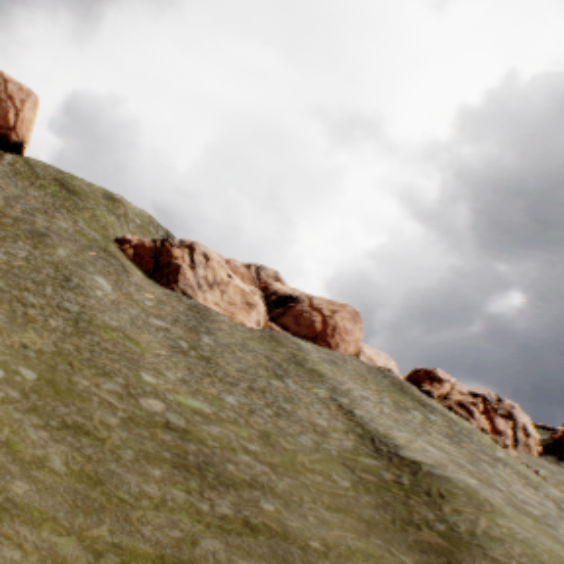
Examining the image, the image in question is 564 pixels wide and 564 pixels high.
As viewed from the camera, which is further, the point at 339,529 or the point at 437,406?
the point at 437,406

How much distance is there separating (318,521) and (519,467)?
27658 millimetres

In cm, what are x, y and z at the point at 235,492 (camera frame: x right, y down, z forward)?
(-166, 730, 2142)

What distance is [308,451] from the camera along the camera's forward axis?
28676 millimetres

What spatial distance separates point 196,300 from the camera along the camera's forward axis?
55819mm

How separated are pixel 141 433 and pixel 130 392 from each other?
3900 mm

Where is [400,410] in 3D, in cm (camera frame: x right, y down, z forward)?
(748, 872, 4423)

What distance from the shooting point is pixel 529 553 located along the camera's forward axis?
24.0 metres

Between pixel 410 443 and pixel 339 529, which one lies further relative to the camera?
pixel 410 443

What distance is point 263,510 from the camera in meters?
20.8

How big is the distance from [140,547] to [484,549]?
43.8 feet

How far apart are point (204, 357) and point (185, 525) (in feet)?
68.5

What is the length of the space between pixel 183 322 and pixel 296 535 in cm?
2706

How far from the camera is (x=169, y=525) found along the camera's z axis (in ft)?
57.6

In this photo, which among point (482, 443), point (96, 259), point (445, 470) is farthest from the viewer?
point (96, 259)

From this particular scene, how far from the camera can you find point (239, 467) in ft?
78.3

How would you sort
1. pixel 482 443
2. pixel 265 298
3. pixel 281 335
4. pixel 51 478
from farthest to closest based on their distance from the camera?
1. pixel 265 298
2. pixel 281 335
3. pixel 482 443
4. pixel 51 478

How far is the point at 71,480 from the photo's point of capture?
17669 mm

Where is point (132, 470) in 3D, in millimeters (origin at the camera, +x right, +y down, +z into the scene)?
(-5024, 6366, 20135)

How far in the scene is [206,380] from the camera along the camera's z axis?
33843mm

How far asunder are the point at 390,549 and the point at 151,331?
22.4 m

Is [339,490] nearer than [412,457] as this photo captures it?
Yes

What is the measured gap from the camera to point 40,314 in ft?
102
